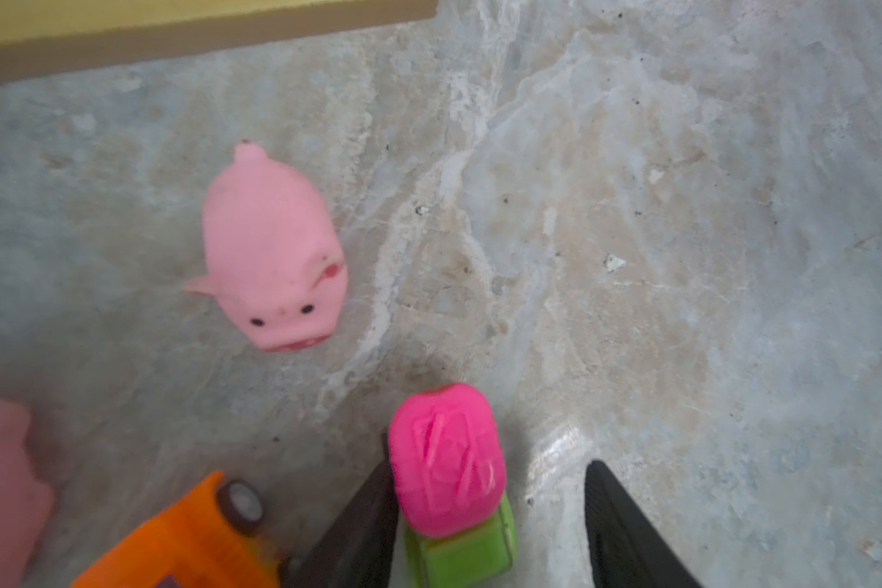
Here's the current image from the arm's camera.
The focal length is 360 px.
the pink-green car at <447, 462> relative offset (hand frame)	0.9 centimetres to the left, then 1.7 centimetres up, then 0.7 centimetres back.
